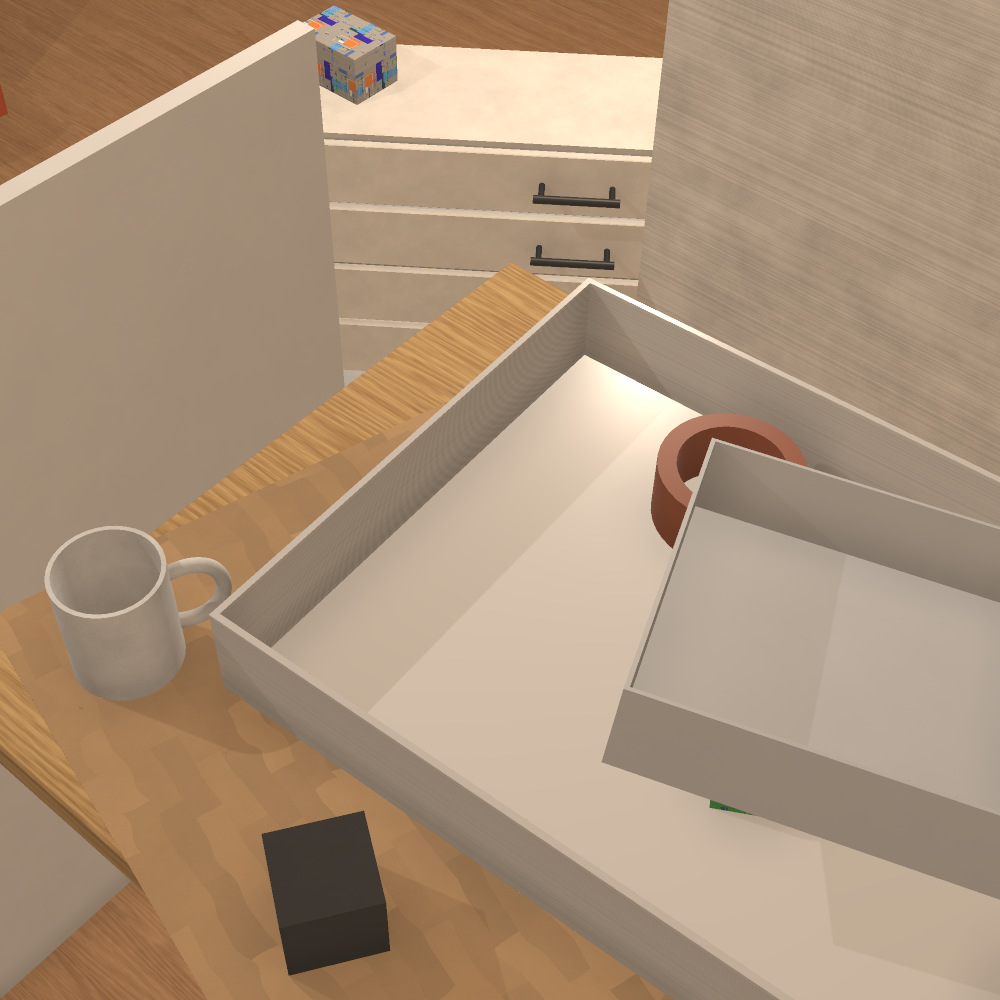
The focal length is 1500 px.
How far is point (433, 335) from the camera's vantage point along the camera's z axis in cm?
118.5

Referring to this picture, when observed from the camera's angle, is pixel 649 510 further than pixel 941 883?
Yes

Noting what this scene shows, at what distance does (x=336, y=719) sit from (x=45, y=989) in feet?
3.148

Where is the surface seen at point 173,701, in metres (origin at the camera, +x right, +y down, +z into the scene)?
(-0.207, 0.127, 0.949)

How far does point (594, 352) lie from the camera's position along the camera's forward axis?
1159 millimetres

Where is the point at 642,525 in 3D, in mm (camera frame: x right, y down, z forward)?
(100, 18, 1051)

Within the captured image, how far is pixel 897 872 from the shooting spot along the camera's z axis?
2.870ft

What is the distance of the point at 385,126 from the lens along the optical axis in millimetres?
1886

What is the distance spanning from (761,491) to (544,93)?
110.8 centimetres

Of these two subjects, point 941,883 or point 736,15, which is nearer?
point 941,883

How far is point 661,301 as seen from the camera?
148.0cm

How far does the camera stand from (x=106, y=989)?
1648mm

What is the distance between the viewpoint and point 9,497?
49.35 inches

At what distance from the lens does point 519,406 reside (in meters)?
1.114

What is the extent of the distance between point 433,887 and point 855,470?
0.426 metres

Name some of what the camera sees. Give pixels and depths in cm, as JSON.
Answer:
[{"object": "cube", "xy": [327, 892], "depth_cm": 80.1}]

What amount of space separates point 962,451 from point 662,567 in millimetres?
439

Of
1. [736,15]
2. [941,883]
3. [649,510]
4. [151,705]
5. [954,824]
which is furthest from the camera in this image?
[736,15]
